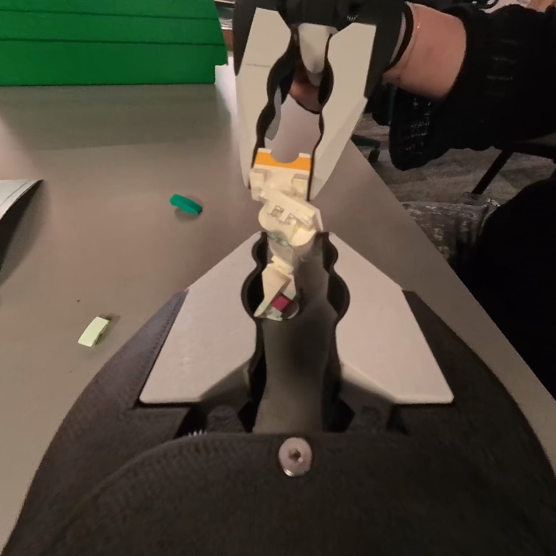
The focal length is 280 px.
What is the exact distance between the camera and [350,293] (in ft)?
0.306

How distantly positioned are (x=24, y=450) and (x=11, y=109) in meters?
0.353

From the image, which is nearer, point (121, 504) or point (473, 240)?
point (121, 504)

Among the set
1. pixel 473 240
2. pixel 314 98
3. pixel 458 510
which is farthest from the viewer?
pixel 473 240

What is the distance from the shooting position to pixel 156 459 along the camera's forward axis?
2.11 inches

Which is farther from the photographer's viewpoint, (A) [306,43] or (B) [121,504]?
(A) [306,43]

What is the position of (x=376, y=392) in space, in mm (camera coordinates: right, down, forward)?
(23, 26, 65)

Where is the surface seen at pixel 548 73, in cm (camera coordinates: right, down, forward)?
(25.9, -19.5, 24.0)

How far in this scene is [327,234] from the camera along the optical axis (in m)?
0.140

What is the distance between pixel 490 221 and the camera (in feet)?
1.155

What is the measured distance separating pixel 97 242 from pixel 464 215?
0.433 metres

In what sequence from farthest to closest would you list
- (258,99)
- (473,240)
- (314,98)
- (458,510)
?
(473,240) → (314,98) → (258,99) → (458,510)

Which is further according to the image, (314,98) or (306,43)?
(314,98)

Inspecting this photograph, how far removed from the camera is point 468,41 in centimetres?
22.9

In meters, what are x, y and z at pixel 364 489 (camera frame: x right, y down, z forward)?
(0.015, 0.034, 0.047)

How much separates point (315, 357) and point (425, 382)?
119 mm

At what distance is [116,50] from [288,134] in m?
0.218

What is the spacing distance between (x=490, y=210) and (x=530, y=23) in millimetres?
226

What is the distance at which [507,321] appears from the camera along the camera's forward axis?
26.6 cm

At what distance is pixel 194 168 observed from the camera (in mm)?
280

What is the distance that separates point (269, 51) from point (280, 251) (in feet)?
0.392

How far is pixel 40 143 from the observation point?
288 mm

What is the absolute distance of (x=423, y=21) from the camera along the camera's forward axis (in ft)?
0.711
